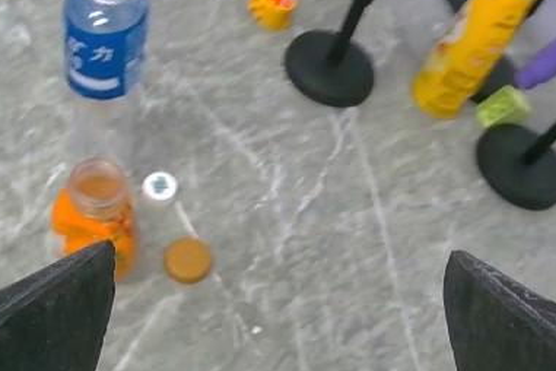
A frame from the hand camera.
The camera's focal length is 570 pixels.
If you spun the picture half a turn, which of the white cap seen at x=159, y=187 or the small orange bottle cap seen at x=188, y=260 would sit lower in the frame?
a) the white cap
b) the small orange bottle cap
a
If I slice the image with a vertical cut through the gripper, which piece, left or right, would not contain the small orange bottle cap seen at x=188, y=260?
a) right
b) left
a
